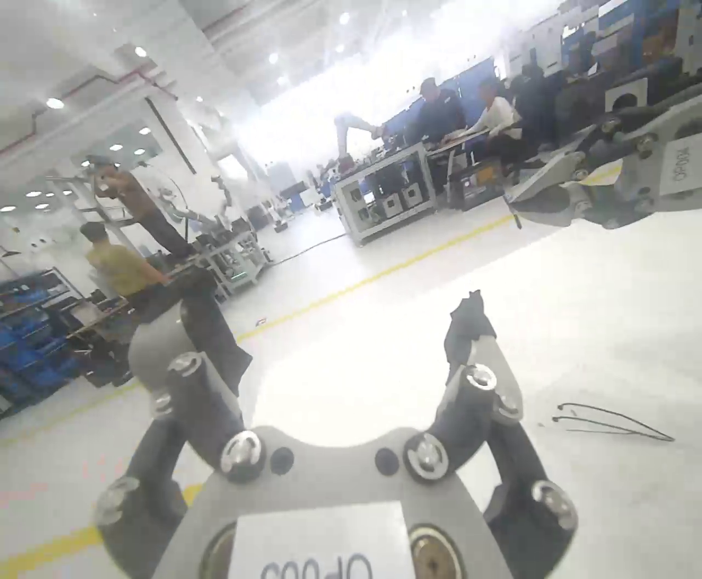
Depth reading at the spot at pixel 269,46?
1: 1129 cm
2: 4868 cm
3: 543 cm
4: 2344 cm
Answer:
3
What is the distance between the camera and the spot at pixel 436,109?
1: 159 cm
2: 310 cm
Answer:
2
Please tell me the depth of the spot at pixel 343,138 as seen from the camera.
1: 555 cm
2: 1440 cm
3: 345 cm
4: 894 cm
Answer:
3
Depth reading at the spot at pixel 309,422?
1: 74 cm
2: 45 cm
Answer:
2
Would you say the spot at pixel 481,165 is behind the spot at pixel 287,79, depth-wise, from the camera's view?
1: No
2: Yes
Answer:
1
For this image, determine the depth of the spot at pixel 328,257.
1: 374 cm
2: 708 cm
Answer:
1
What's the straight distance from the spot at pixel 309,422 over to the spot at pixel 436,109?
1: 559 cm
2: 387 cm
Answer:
2
